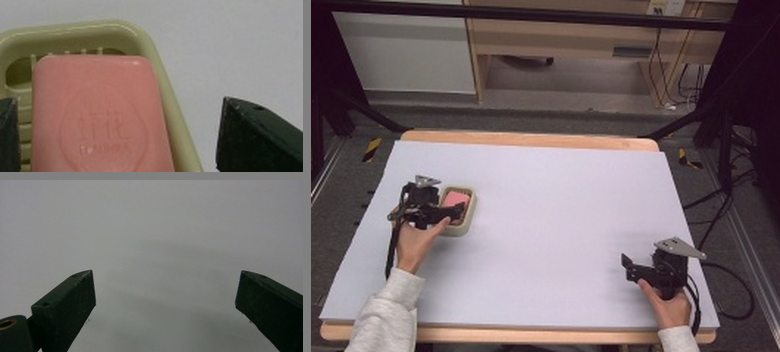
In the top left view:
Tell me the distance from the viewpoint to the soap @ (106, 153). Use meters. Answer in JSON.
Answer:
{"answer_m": 0.115}
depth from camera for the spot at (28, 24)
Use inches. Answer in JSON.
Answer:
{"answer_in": 7.8}
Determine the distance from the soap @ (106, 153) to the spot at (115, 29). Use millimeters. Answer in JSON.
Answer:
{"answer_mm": 78}
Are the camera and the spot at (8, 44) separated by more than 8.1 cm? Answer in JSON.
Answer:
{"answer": true}
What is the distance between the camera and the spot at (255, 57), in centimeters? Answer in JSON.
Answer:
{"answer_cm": 22.5}
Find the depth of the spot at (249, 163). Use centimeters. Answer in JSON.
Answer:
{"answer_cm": 9.1}
